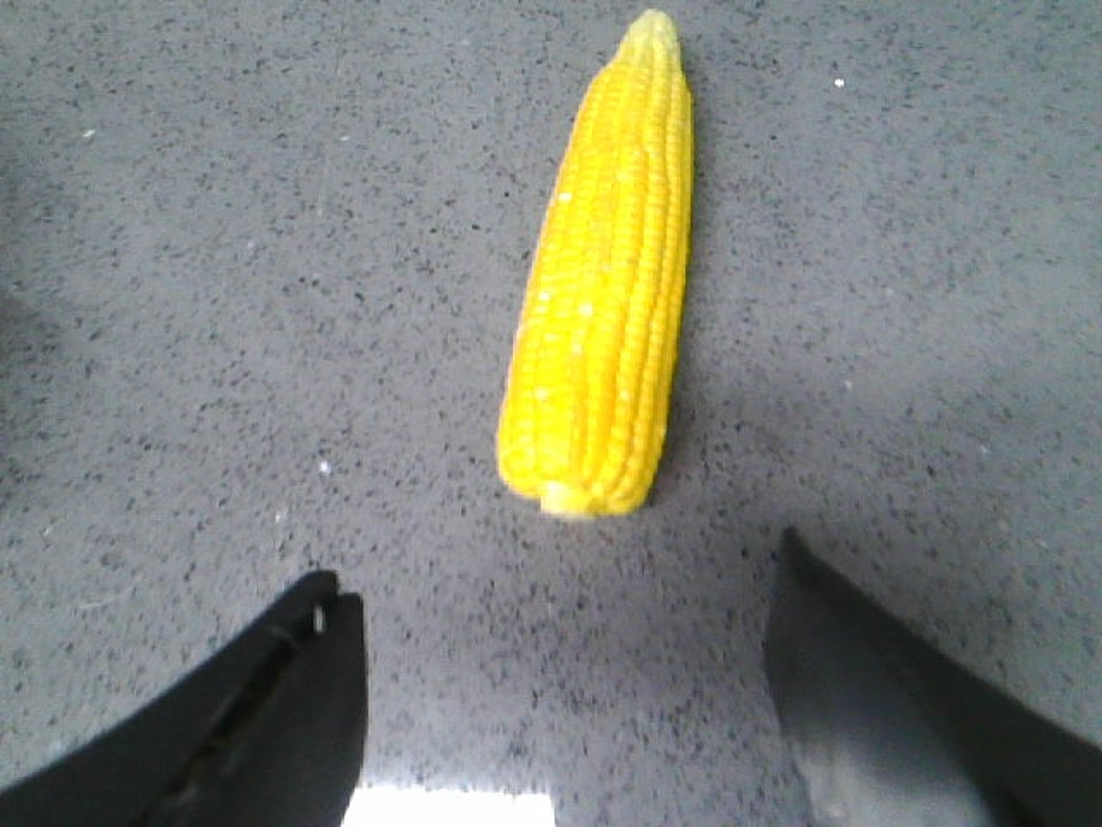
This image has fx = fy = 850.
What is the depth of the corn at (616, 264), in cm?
27.6
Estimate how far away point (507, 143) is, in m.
0.328
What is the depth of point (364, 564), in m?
0.283
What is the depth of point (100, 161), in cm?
33.2
